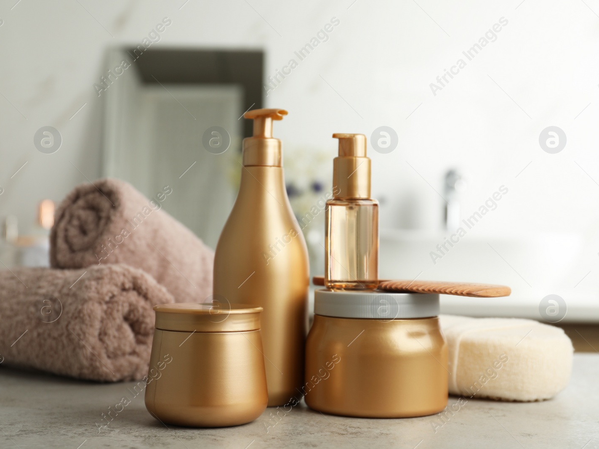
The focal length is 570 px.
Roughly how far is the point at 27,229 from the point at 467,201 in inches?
58.9

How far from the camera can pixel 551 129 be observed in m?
1.89

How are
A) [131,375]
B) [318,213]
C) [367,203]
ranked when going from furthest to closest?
1. [318,213]
2. [131,375]
3. [367,203]

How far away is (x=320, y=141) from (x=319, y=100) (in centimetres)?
14

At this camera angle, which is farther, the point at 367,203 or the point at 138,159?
the point at 138,159

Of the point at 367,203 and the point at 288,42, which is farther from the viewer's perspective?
the point at 288,42

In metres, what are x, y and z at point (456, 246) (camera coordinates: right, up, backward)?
(0.40, -0.06, -1.45)

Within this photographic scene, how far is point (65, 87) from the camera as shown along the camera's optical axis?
1999 millimetres

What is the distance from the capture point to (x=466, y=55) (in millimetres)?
1930

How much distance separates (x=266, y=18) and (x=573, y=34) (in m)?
1.03

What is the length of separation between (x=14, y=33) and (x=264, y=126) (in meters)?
1.91

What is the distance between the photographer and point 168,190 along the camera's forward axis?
1859 millimetres

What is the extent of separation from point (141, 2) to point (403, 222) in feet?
3.89

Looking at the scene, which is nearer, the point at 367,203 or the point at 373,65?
the point at 367,203

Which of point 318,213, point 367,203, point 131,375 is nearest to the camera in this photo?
point 367,203

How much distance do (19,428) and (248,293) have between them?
0.59 ft

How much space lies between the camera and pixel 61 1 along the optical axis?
2.02 metres

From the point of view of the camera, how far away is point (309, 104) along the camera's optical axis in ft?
6.33

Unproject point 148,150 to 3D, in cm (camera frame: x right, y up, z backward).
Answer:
(-50, 24, -188)

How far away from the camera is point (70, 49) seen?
199 cm

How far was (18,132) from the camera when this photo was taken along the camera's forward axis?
201 centimetres

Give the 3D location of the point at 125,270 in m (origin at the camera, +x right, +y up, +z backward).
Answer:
(-0.17, -0.04, -0.56)

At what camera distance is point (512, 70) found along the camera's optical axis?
191cm
